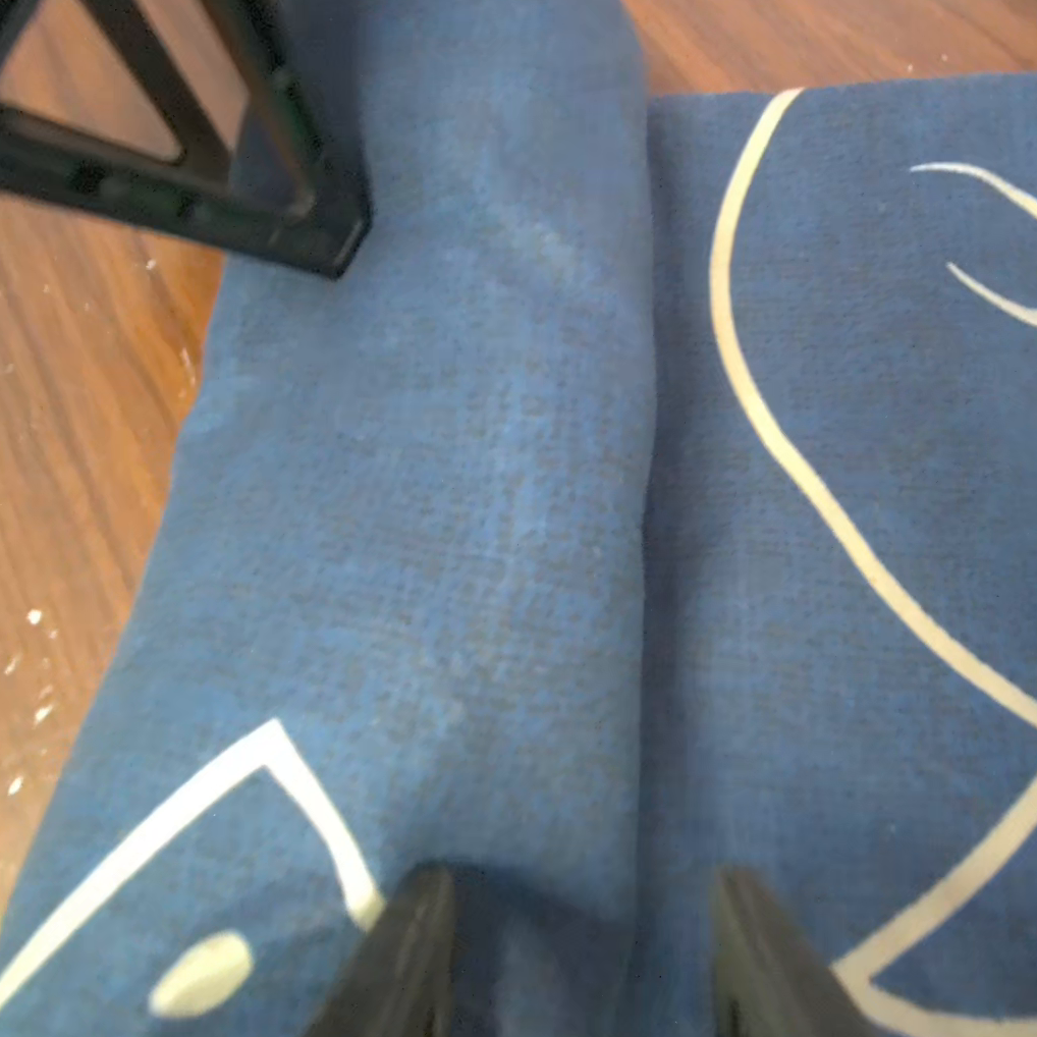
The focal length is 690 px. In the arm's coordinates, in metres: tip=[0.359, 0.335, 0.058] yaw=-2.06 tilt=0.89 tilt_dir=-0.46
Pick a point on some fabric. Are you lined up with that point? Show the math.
Fabric: at (857, 490)
Spot straight below the gripper: (533, 909)
Error right in the picture ≈ 0.069 m
Error up in the picture ≈ 0.073 m
Picture right, in the arm's axes = (cos(yaw), sin(yaw)) = (cos(-2.06), sin(-2.06)) = (-0.470, -0.883)
Picture up, in the arm's axes = (-sin(yaw), cos(yaw)) = (0.883, -0.470)
Move = error right × picture right + error up × picture up = 0.069 × (-0.470, -0.883) + 0.073 × (0.883, -0.470) = (0.032, -0.095) m
Goal = tip + move = (0.359, 0.335) + (0.032, -0.095) = (0.391, 0.240) m
Distance to move = √(0.032² + (-0.095)²) = 0.100 m
Lined up (within 0.02 m)? 0.100 ≥ 0.02, so no
